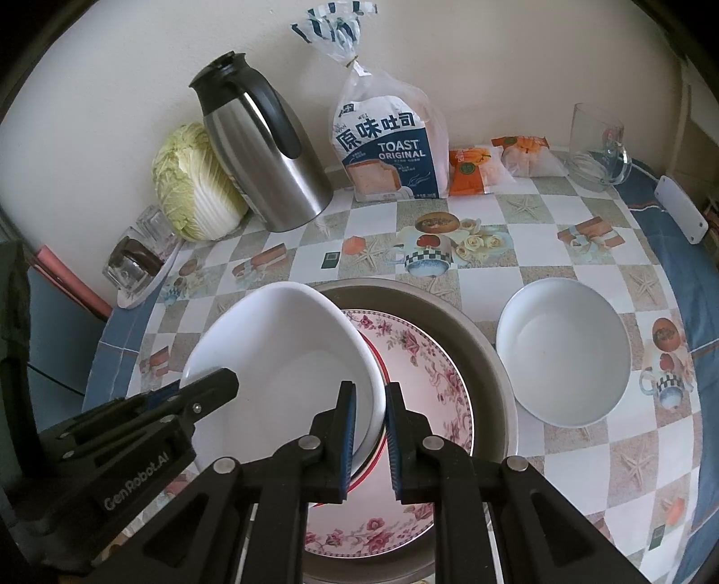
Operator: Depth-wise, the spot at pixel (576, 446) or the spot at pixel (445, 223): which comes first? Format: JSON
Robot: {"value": "spot at pixel (576, 446)"}
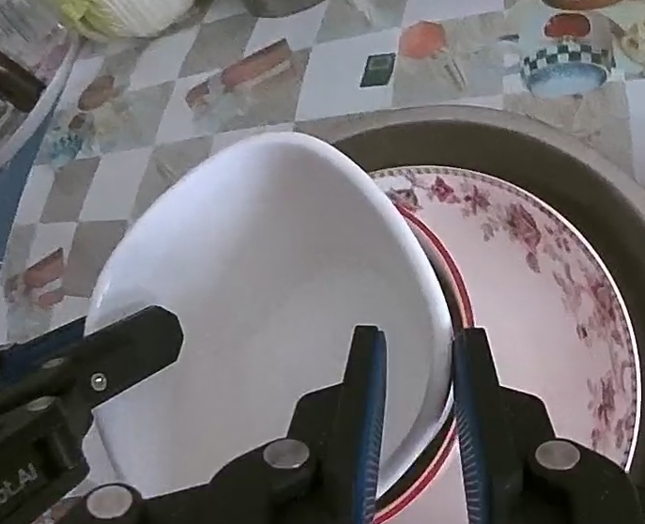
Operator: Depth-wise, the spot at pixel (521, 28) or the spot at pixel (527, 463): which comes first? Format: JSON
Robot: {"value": "spot at pixel (527, 463)"}
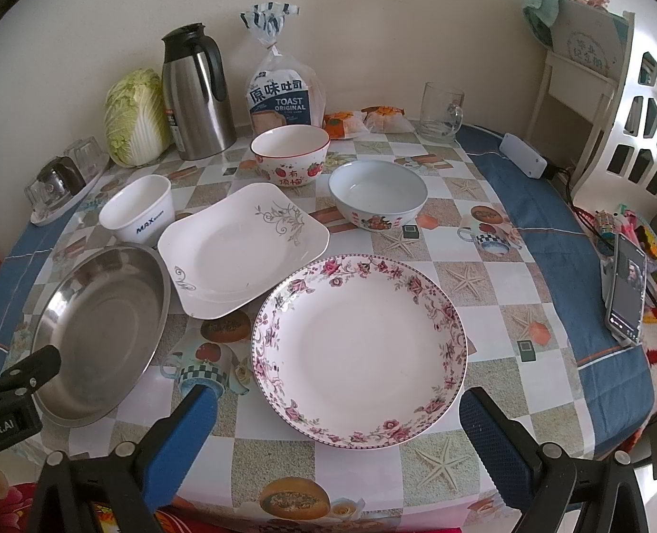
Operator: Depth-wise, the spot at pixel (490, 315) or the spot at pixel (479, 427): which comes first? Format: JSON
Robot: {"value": "spot at pixel (479, 427)"}
